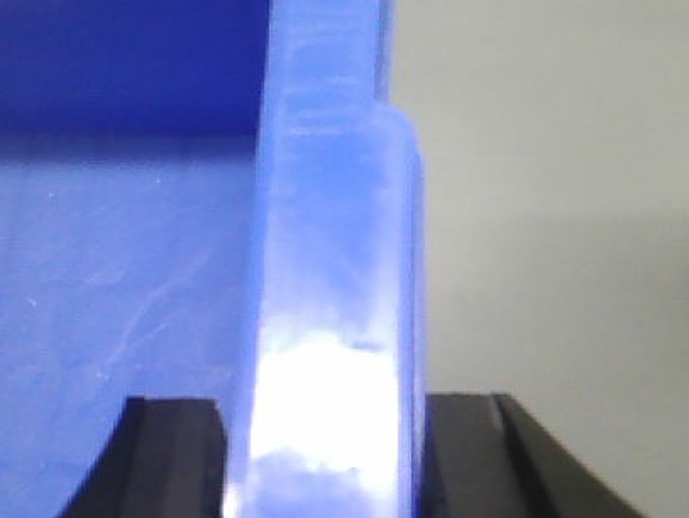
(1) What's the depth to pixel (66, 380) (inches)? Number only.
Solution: 11.2
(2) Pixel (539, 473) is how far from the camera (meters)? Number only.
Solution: 0.094
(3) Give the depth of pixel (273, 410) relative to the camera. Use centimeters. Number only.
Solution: 10.2
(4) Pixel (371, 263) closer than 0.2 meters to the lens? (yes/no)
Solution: yes
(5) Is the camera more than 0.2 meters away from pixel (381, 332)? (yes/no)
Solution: no
